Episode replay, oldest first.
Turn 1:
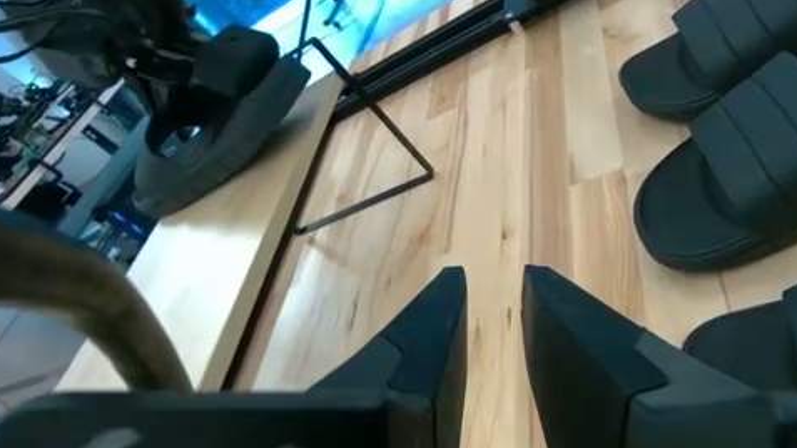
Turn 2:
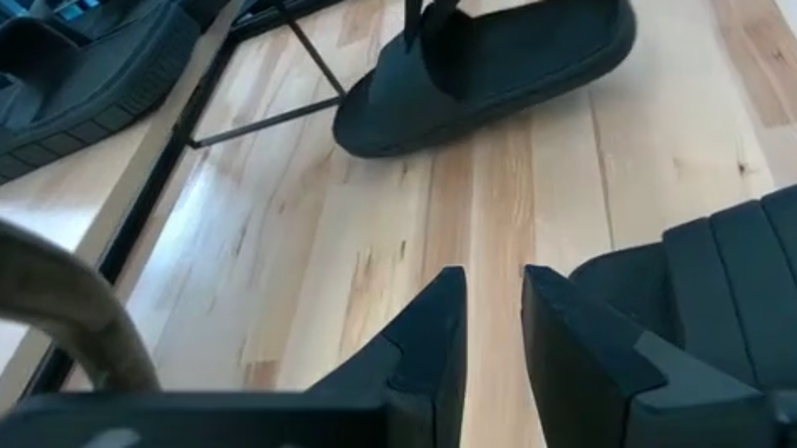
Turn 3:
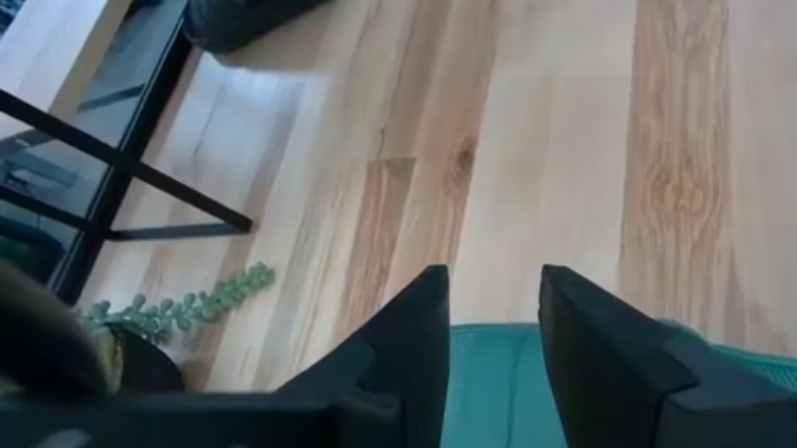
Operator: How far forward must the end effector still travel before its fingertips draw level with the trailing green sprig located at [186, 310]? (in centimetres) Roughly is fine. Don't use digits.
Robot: twenty-three centimetres
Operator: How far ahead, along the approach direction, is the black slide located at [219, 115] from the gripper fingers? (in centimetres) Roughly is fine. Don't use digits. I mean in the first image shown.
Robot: thirty-three centimetres
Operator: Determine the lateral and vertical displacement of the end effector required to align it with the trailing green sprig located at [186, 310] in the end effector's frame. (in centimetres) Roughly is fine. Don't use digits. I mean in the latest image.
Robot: left nineteen centimetres, down fifteen centimetres
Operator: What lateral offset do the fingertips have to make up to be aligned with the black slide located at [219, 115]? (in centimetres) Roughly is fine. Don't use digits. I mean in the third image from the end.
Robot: left nineteen centimetres
